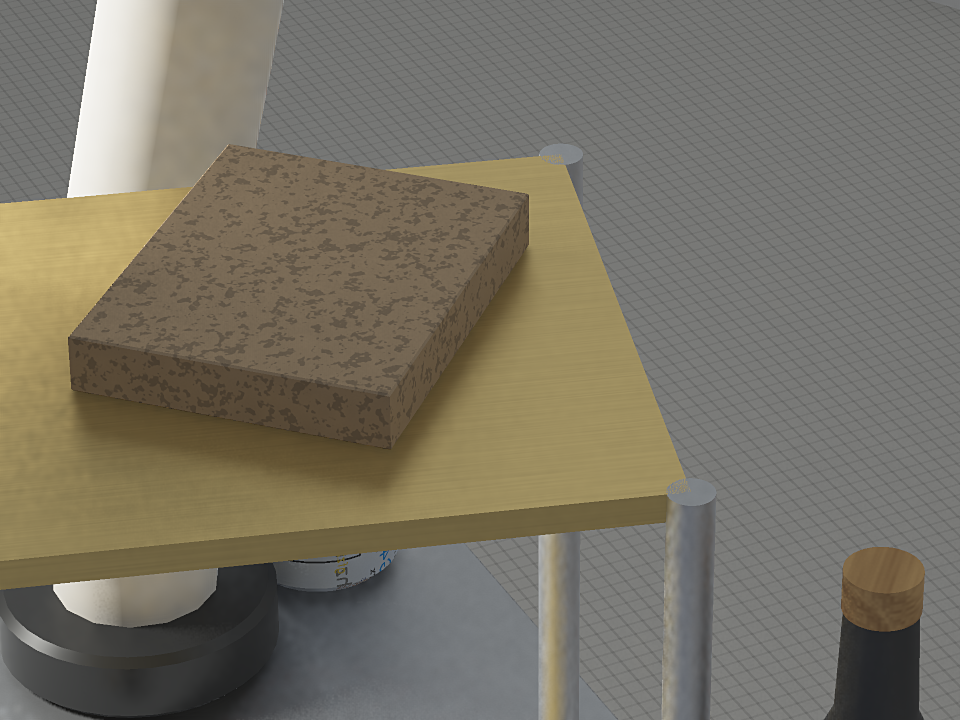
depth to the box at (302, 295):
1.6 m.
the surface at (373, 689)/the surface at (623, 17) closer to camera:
The surface at (373, 689).
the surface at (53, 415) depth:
1.6 m.
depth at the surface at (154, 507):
1.5 m.
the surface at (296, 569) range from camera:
2.0 m.
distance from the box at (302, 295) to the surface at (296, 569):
0.5 m.
